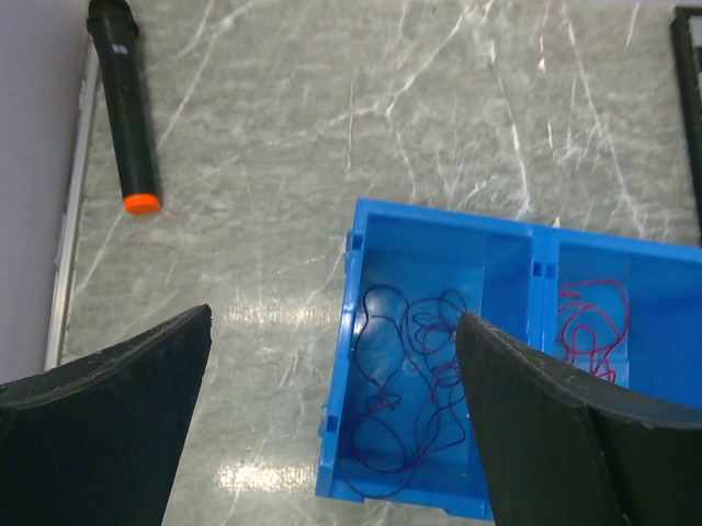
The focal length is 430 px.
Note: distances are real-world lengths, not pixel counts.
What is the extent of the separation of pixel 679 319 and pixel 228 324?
413 mm

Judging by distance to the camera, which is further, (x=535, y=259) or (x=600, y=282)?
(x=600, y=282)

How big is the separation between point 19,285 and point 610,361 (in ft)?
1.910

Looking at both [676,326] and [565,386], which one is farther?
[676,326]

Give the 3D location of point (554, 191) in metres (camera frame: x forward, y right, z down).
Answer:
(0.464, 0.223, -0.081)

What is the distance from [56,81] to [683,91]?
2.280 feet

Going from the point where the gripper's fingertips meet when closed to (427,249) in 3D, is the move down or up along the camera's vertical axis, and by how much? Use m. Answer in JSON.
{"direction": "up", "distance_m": 0.033}

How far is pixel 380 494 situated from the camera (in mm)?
349

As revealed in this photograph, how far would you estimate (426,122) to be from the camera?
1.561 ft

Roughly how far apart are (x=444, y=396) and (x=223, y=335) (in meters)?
0.225

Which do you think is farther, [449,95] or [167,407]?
[449,95]

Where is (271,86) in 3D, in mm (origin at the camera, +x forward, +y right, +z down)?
(479, -87, -202)

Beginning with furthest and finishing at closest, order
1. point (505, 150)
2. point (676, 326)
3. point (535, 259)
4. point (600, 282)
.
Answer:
point (505, 150), point (600, 282), point (676, 326), point (535, 259)

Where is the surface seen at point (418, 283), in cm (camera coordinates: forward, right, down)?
(43.7, 7.0, 1.8)

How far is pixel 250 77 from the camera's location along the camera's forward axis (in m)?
0.480

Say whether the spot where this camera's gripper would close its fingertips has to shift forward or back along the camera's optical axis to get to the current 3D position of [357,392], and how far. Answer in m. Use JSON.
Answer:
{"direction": "forward", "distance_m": 0.266}

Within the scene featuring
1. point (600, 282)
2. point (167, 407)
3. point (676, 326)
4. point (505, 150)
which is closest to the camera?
point (167, 407)

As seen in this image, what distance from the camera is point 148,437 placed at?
0.103 metres

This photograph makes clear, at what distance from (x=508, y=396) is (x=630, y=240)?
30.8cm

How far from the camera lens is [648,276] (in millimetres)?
390

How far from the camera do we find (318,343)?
1.397 feet

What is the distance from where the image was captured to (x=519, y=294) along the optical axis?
34.7 cm

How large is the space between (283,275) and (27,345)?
0.257 metres

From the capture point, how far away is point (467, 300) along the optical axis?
434 millimetres

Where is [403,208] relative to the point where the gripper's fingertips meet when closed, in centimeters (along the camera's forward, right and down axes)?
(18.9, 4.8, -6.3)

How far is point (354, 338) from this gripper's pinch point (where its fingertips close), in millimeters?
281

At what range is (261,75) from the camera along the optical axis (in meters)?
0.481
